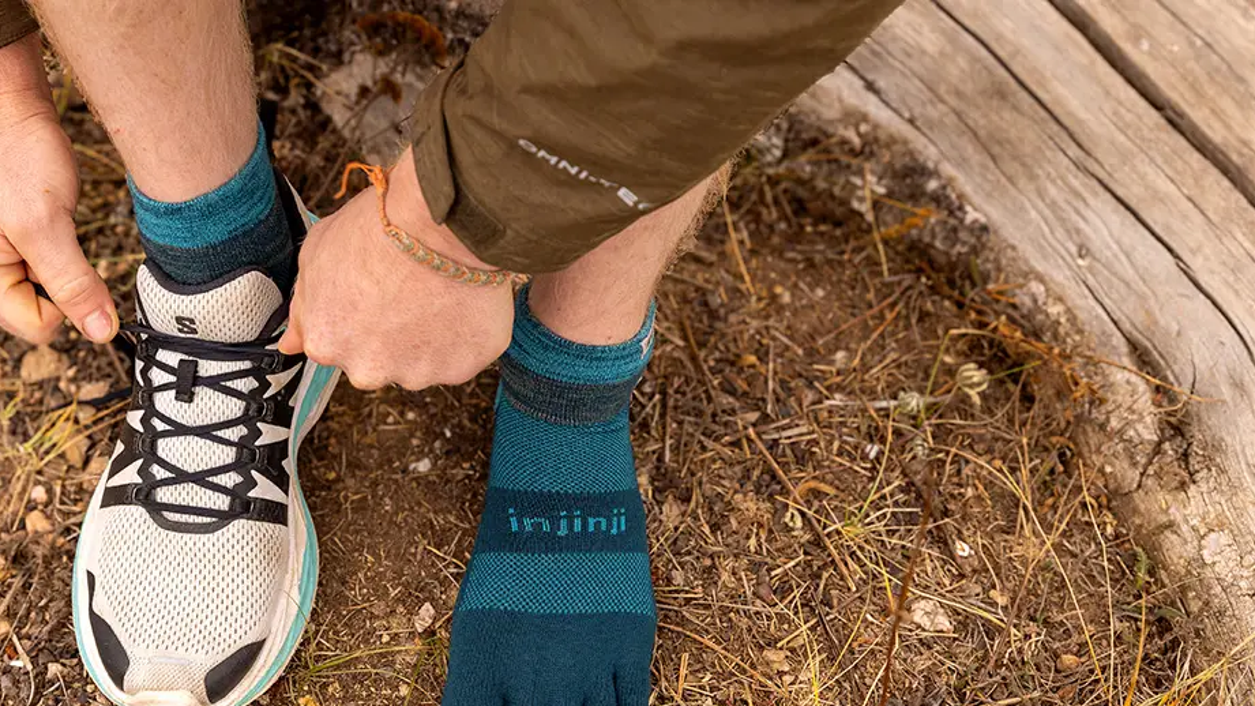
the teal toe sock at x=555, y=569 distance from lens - 60.7 centimetres
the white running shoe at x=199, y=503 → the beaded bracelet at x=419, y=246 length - 18.3 centimetres
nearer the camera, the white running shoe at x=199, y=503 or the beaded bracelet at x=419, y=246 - the beaded bracelet
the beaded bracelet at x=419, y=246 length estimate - 7.7 centimetres
